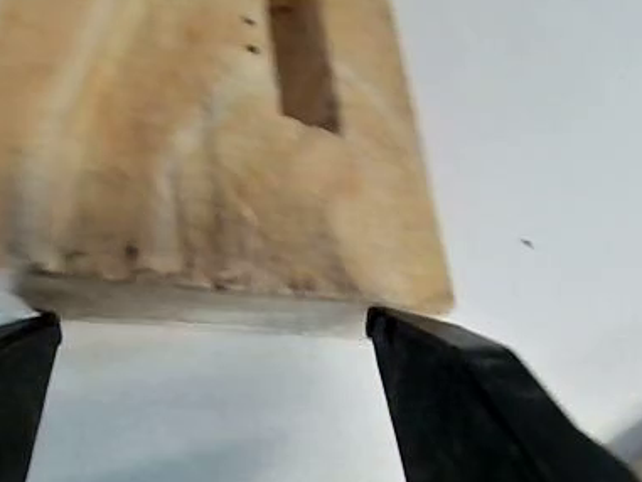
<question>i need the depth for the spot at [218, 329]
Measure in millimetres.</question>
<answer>~121mm</answer>
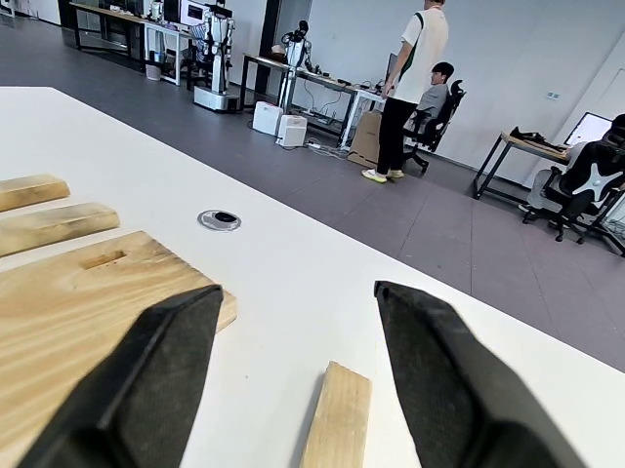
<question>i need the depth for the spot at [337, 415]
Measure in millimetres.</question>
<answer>~178mm</answer>
